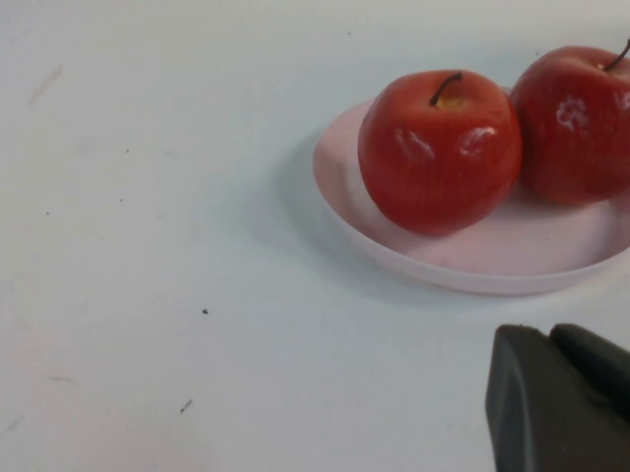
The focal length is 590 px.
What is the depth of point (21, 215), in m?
0.343
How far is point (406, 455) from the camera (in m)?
0.226
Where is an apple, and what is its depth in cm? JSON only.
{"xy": [440, 145], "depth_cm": 26.3}
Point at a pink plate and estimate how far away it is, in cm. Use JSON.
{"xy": [533, 246], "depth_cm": 30.5}
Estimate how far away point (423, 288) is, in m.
0.289
